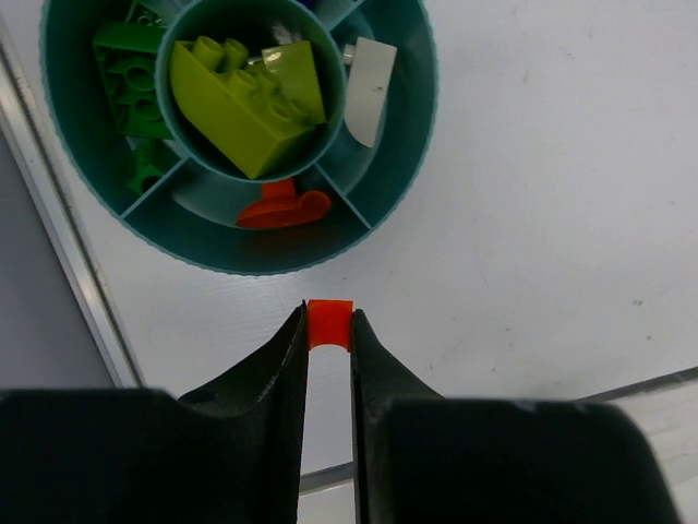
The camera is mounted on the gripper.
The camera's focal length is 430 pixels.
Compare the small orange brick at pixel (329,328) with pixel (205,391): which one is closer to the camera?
pixel (205,391)
